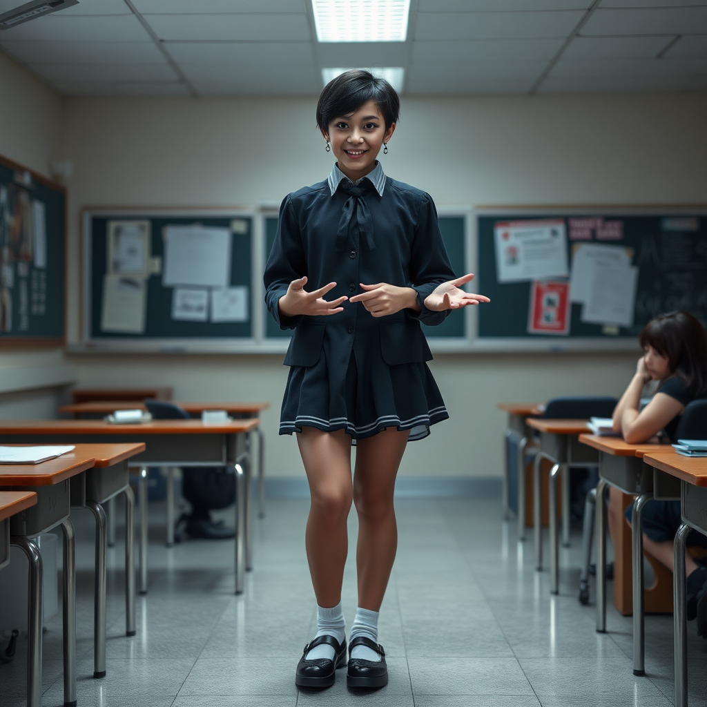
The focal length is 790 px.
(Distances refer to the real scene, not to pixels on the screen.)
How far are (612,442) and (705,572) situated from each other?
1.52 ft

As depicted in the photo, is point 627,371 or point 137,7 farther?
point 627,371

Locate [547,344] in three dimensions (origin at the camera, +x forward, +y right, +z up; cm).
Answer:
(544, 134, 6)

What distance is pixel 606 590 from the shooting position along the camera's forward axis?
2.59 metres

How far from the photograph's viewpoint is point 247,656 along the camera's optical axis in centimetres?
239

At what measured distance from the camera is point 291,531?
4367mm

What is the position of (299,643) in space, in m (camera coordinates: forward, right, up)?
(2.52, -0.17, -0.93)

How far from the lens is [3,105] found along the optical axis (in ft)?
14.9

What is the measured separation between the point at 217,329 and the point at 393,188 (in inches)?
139

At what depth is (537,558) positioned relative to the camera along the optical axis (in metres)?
3.54

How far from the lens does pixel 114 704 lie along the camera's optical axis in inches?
79.7

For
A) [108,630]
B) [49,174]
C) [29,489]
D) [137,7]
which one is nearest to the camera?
[29,489]

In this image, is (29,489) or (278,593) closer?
(29,489)

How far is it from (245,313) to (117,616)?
2.91 m

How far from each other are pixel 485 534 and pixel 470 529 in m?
0.12

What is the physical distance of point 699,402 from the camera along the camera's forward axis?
242cm

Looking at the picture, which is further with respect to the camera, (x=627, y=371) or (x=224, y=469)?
(x=627, y=371)

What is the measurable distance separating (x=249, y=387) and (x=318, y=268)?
11.7 ft

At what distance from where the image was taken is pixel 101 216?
545 centimetres

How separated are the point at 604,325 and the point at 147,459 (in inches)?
139

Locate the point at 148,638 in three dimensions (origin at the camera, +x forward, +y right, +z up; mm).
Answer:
(2590, -677, -938)

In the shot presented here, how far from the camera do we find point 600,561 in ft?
8.07

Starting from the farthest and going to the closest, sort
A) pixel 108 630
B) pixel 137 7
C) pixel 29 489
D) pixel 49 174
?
1. pixel 49 174
2. pixel 137 7
3. pixel 108 630
4. pixel 29 489
